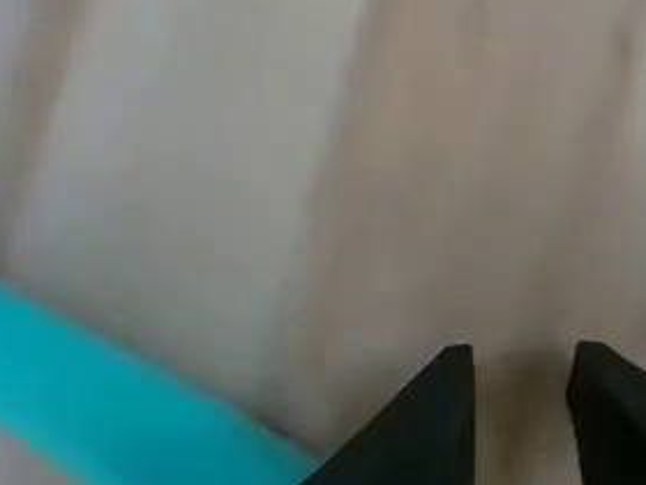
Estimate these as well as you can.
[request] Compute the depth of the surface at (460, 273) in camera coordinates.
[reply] 8.7 cm.
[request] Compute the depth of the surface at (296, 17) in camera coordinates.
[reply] 9.3 cm.
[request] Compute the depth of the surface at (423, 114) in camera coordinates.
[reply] 8.8 cm.
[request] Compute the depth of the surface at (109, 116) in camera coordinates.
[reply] 10.0 cm.
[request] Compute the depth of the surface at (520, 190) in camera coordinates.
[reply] 8.4 cm.
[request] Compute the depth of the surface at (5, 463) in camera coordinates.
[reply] 10.5 cm.
